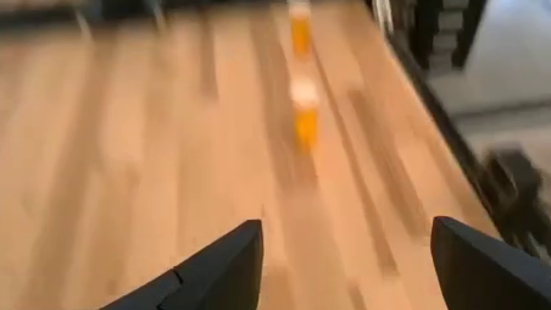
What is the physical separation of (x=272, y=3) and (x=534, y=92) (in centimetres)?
153.8

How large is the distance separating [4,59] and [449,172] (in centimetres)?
62.6

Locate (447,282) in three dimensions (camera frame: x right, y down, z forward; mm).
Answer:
(42, 31, 91)

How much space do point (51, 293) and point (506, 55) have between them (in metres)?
2.108

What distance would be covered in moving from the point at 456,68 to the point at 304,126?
48.9 cm

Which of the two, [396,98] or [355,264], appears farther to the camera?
[396,98]

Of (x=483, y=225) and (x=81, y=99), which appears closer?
(x=483, y=225)

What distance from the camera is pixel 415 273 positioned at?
31.5 cm

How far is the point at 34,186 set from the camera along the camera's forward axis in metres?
0.427

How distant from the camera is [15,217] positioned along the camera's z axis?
0.401 m

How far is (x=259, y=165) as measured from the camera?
0.417m

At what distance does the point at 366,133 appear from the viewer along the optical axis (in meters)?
0.434

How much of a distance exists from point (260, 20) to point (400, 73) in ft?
0.798

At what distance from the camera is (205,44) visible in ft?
1.927

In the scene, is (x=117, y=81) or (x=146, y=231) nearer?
(x=146, y=231)

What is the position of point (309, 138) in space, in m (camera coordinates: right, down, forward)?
(0.036, -0.017, 0.414)

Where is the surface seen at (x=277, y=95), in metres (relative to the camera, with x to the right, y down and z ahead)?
(0.004, -0.073, 0.494)

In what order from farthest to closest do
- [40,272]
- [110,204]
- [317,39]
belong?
[317,39] > [110,204] > [40,272]

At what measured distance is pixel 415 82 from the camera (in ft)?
1.600

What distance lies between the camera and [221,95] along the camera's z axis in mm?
504

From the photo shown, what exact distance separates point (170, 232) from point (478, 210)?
287 millimetres

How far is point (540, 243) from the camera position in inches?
12.23

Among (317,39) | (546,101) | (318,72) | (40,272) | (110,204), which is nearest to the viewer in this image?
(40,272)
